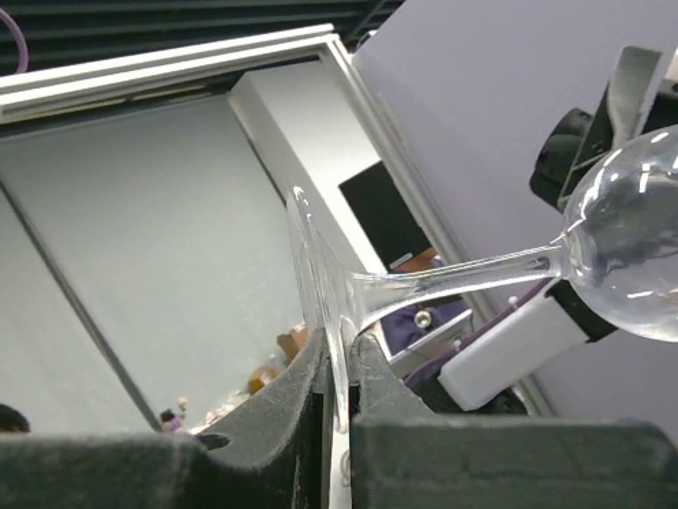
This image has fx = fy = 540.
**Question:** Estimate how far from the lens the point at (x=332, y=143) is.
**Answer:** Around 325cm.

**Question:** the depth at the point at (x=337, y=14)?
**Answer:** It's roughly 309cm from the lens.

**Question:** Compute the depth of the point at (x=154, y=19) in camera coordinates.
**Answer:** The point at (x=154, y=19) sits about 234cm away.

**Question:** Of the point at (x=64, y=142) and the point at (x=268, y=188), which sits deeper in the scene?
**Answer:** The point at (x=268, y=188).

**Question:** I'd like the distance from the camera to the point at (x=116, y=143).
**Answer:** I'd estimate 277cm.

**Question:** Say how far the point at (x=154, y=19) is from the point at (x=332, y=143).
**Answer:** They're about 121cm apart.

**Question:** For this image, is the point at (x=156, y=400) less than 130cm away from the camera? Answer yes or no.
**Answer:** no

